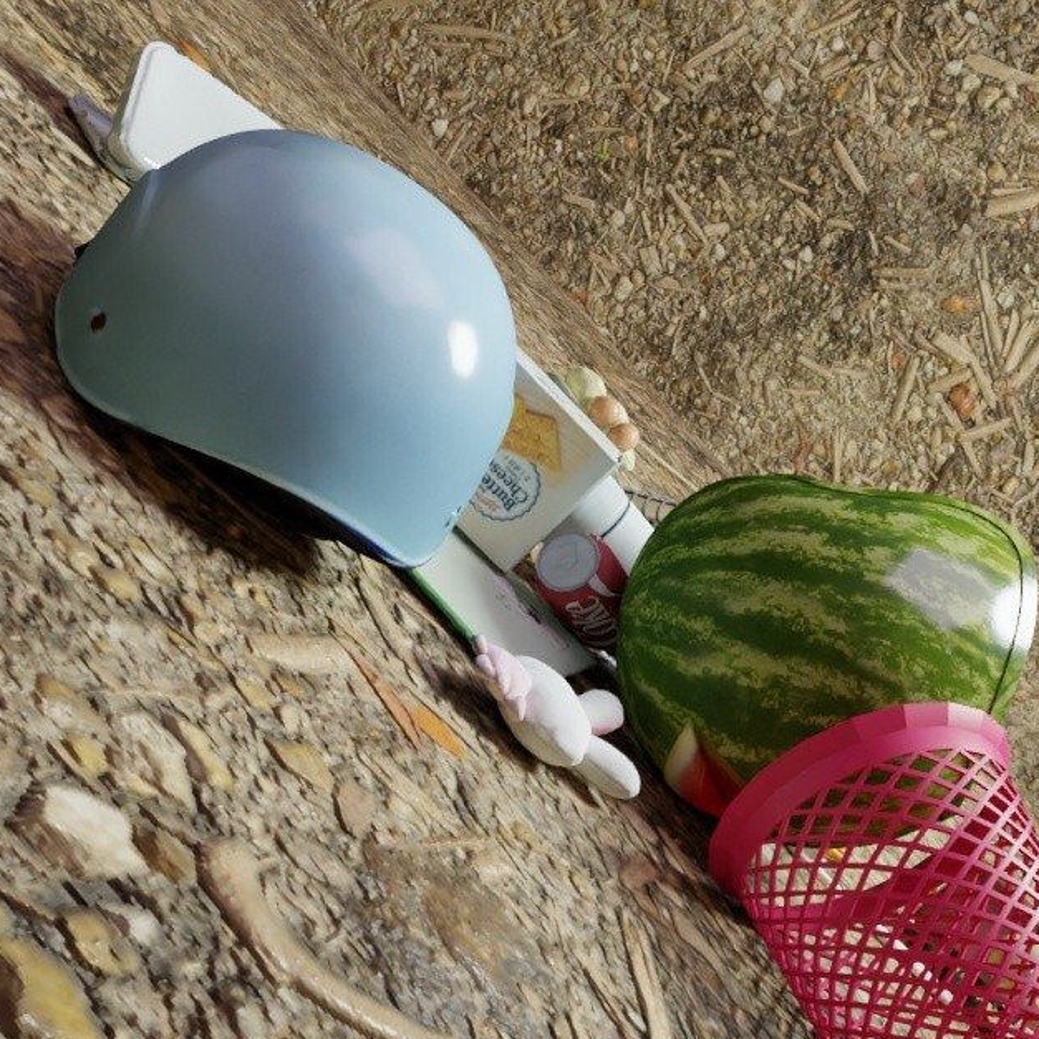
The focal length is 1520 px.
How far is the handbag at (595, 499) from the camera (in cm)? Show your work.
Opposite edges: (591, 370), (594, 533)
Actual span ≈ 12.6 cm
Apparent span = √((594 - 591)² + (533 - 370)²) = 163 px
Distance = focal length × actual span / apparent span = 1520 × 12.6 / 163 = 117.5 cm
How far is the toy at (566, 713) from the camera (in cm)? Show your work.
Opposite edges: (477, 640), (638, 793)
Actual span ≈ 11.7 cm
Apparent span = √((638 - 477)² + (793 - 640)²) = 222 px
Distance = focal length × actual span / apparent span = 1520 × 11.7 / 222 = 80.1 cm
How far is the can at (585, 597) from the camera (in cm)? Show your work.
Opposite edges: (584, 532), (584, 644)
Actual span ≈ 7.5 cm
Apparent span = 644 - 532 = 112 px
Distance = focal length × actual span / apparent span = 1520 × 7.5 / 112 = 101.8 cm
